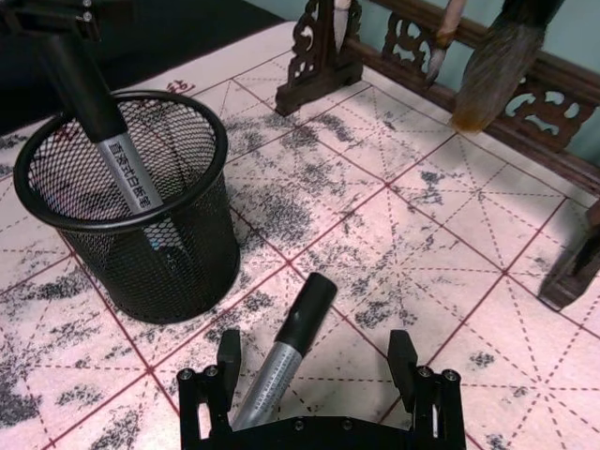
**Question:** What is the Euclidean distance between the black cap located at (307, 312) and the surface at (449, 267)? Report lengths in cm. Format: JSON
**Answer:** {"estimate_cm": 10.4}

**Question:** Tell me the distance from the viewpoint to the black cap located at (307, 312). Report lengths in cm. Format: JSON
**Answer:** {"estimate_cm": 20.2}

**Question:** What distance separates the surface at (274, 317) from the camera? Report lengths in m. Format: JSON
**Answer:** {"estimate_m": 0.219}

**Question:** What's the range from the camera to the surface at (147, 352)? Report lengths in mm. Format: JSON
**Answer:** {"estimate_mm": 204}

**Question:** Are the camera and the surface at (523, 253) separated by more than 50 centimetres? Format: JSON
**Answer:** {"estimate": false}

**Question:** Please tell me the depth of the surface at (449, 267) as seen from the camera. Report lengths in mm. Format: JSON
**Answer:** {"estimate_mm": 241}

